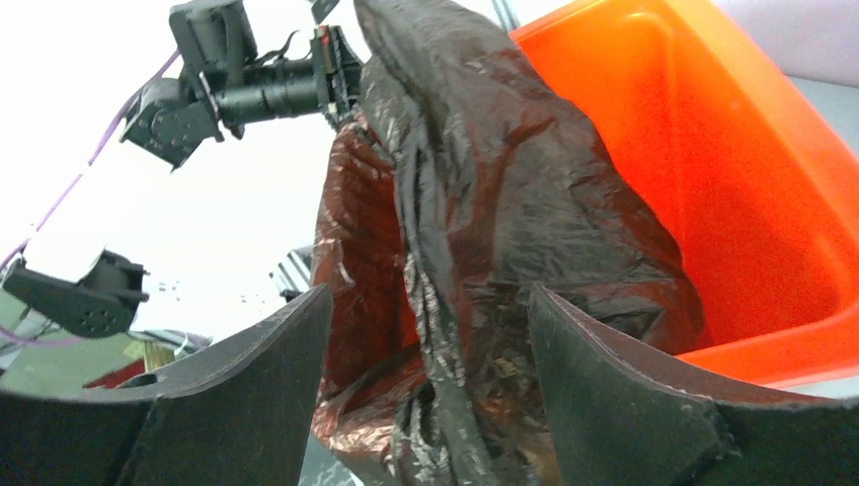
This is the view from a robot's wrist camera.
Question: Should the camera swing left or right to carry the bin at 737,164 away from the centre of the view?
Answer: Left.

Question: Suppose a fan blew on the bin at 737,164 from the side that faces the centre of the picture. Which way would it get pushed, right or left?
Answer: Right.

